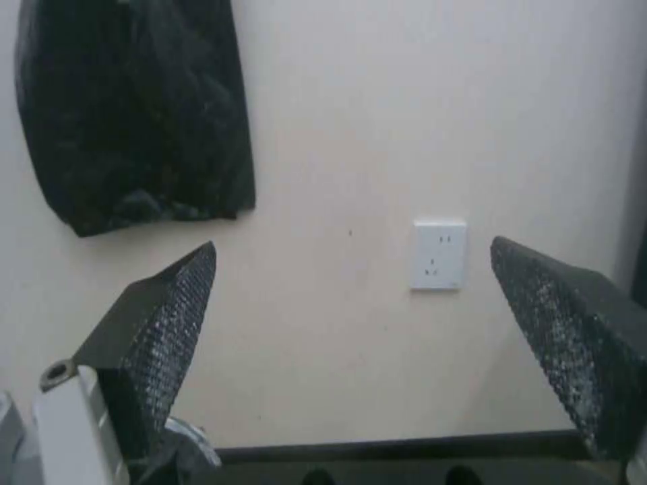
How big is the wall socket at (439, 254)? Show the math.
Real span ~ 10.2 cm
Edge pixels: (410, 253), (466, 255)
Span in the image = sqrt((466 - 410)**2 + (255 - 253)**2) = 56 px
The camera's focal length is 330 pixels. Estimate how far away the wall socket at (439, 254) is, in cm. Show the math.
Distance from the camera = focal length * real span / span in the image = 330 * 10.2 / 56 = 60.1 cm
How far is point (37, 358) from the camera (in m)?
0.593
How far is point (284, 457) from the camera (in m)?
0.669
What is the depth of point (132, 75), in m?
0.452
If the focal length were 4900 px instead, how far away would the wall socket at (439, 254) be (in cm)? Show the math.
Distance from the camera = focal length * real span / span in the image = 4900 * 10.2 / 56 = 892.5 cm
